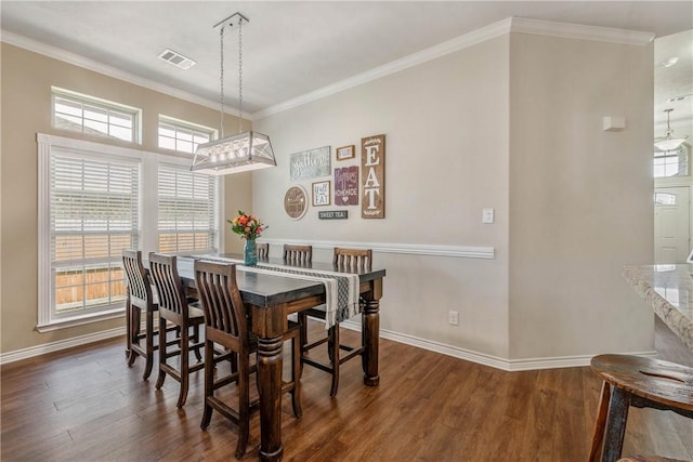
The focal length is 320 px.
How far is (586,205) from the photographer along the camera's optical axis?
2789mm

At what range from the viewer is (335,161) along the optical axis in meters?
3.92

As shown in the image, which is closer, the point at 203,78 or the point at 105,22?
the point at 105,22

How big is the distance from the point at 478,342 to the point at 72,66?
4.77 m

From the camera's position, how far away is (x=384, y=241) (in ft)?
11.6

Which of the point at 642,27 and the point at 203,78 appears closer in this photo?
the point at 642,27

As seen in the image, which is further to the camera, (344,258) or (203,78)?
(203,78)

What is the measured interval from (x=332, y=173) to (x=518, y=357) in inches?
107

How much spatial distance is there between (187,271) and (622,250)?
12.1 feet

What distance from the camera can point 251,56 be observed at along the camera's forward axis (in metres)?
3.27

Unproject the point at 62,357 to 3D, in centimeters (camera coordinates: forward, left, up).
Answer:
(297, 264, -118)

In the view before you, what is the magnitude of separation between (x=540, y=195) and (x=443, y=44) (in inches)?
65.7

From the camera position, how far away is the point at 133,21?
267cm

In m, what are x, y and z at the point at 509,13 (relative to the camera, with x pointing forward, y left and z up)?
(2.60, -1.32, 1.77)

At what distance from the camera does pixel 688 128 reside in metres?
5.18

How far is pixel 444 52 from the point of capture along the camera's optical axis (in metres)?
3.07

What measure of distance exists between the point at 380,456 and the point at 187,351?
139 cm

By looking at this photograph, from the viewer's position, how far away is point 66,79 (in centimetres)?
318

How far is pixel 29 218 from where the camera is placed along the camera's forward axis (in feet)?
9.77

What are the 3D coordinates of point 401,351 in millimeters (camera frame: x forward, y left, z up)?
(3160, -540, -1186)

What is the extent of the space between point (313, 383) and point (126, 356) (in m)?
1.83
